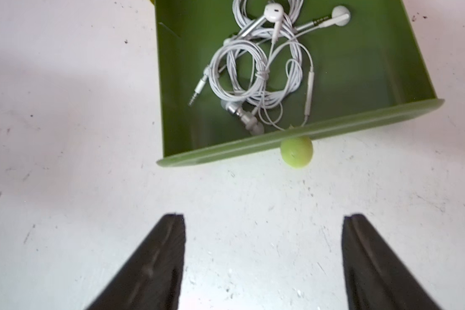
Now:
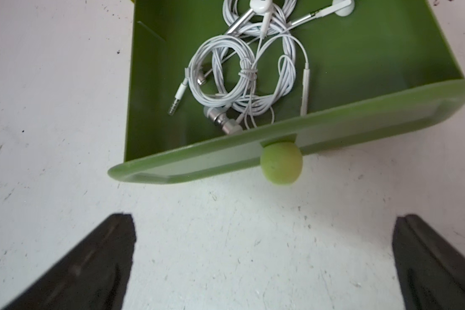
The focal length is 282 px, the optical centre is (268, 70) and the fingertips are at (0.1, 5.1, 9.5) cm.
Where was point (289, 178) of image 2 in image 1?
[303, 163]
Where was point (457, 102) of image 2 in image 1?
[429, 110]
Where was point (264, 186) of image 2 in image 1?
[275, 165]
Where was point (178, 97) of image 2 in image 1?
[198, 91]
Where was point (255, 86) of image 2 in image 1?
[266, 82]
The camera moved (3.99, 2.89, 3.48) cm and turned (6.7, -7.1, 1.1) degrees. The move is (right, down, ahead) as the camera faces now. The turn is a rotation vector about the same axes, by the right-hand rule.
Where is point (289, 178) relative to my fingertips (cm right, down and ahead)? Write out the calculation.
Same point in image 1: (303, 163)
Lens distortion: small
Without the rotation = (303, 163) rotated by (-6.7, 7.1, -1.1) degrees = (344, 203)
Parallax in x = 344 - 289 = 55 px
Pixels from centre = 344 - 268 = 76 px
Depth = (focal length * move right - pixels from centre * move ahead) / parallax = (282 * 3.99 - 76 * 3.48) / 55 = (1125.18 - 264.48) / 55 = 860.7 / 55 = 15.6 cm
Right of the camera ≈ 1.2 cm
Down from the camera ≈ 5.6 cm
Offset = (right, down, depth) - fingertips = (1.2, 5.6, 15.6) - (0.1, 5.1, 9.5) = (1.1, 0.5, 6.1) cm
Would closing now pinch that exact spot? no
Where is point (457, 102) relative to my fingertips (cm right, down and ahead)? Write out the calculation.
Same point in image 1: (429, 110)
Lens distortion: small
Without the rotation = (429, 110) rotated by (-6.7, 7.1, -1.1) degrees = (485, 146)
Parallax in y = 146 - 102 = 44 px
Pixels from centre = 146 - 70 = 76 px
Depth = (focal length * move down - pixels from centre * move ahead) / parallax = (282 * 2.89 - 76 * 3.48) / 44 = (814.98 - 264.48) / 44 = 550.5 / 44 = 12.5 cm
Right of the camera = (x - centre x) * depth / focal length = (457 - 268) * 12.5 / 282 = 8.4 cm
Down from the camera = (y - centre y) * depth / focal length = (102 - 70) * 12.5 / 282 = 1.4 cm
Offset = (right, down, depth) - fingertips = (8.4, 1.4, 12.5) - (0.1, 5.1, 9.5) = (8.3, -3.7, 3.0) cm
Would closing now pinch that exact spot? no
